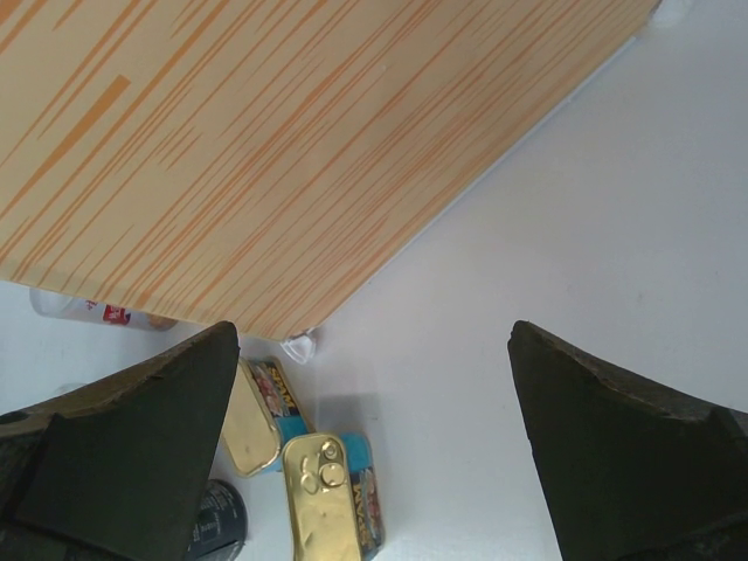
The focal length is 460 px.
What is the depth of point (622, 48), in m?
0.354
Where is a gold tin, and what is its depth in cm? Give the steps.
Position in the image: (331, 505)
Edges: (289, 503), (375, 493)
Span in the image = √((375 − 289)² + (503 − 493)²) = 87 px
Real span ≈ 6.4 cm
Distance from the camera = focal length × real span / span in the image = 460 × 6.4 / 87 = 33.8 cm
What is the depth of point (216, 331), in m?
0.132
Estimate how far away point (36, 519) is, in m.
0.063
